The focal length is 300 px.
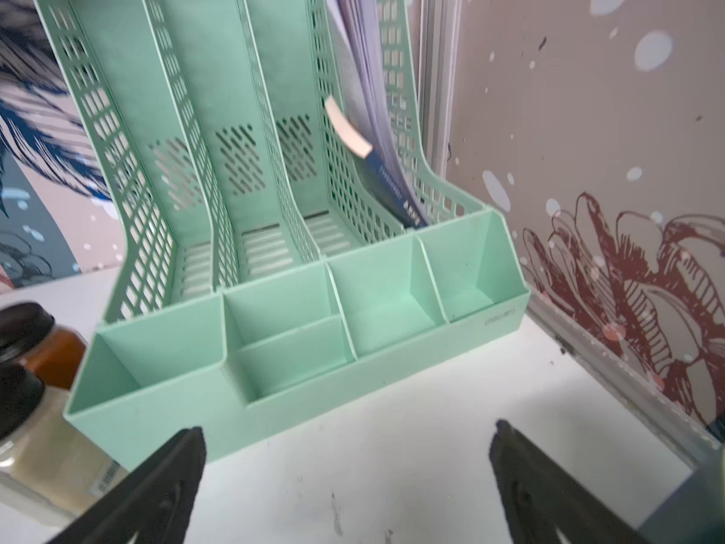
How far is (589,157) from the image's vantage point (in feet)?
1.023

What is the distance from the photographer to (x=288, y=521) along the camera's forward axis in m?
0.186

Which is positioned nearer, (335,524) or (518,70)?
(335,524)

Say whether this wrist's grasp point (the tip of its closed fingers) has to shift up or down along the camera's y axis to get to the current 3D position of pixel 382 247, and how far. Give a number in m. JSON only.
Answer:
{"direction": "up", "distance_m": 0.069}

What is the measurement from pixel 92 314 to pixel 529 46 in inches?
21.98

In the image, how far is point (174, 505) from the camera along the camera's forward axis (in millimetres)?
80

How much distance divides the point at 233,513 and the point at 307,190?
0.398 metres

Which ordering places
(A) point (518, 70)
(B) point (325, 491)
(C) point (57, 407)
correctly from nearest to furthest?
(C) point (57, 407), (B) point (325, 491), (A) point (518, 70)

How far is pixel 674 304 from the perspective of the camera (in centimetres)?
27.9

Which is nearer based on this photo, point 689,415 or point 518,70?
point 689,415

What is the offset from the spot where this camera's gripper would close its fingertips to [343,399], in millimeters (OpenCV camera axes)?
(-10, 43, 144)

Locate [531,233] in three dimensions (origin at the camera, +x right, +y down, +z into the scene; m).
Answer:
(0.211, -0.045, 0.396)

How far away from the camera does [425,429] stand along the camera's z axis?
0.747 feet

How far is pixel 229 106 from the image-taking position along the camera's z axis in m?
0.387

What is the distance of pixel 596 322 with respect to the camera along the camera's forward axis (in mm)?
346

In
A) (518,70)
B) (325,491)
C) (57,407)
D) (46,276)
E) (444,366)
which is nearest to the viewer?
(57,407)

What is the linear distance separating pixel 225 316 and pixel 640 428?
30.0 centimetres

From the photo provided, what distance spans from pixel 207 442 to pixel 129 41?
0.386 metres

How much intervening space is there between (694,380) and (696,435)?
41mm

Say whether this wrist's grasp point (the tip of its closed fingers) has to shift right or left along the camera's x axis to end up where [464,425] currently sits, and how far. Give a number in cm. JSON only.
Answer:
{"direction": "right", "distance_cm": 8.0}

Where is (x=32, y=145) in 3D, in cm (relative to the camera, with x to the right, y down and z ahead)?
(-43.7, -15.6, 37.3)

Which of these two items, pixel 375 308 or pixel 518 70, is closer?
pixel 375 308

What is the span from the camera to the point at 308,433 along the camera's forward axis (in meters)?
0.226

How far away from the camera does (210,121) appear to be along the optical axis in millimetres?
387

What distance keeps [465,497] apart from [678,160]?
284mm

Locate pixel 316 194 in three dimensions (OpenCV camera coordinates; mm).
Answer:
(-77, -117, 491)

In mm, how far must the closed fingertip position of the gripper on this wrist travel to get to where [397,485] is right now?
135
